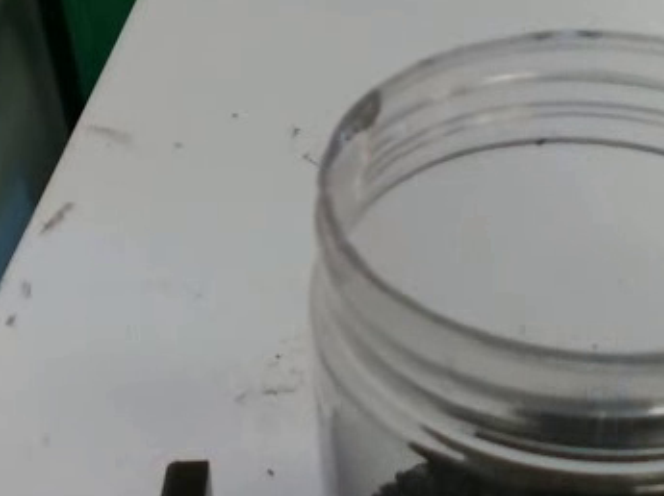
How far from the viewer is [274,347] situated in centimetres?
37.0

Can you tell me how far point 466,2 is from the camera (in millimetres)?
527

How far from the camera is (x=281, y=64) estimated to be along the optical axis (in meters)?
0.498

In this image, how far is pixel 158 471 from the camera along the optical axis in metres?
0.334

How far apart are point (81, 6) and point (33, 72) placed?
5.30 inches

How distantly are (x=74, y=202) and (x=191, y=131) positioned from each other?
0.194 feet

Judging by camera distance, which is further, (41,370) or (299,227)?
(299,227)

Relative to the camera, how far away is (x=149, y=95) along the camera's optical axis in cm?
48.5

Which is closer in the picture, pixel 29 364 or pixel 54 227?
pixel 29 364

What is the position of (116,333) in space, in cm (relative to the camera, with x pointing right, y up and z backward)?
(-7.1, -2.8, -37.9)

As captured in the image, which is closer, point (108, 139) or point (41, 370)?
point (41, 370)

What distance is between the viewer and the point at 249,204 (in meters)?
0.427

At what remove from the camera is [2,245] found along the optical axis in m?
0.902

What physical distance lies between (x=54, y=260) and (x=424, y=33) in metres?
0.196

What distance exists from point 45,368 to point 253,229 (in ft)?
0.301

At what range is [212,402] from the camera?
0.353m

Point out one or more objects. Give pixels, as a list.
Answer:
- jar (587, 354)

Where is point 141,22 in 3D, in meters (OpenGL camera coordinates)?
(-0.087, 0.103, -0.531)
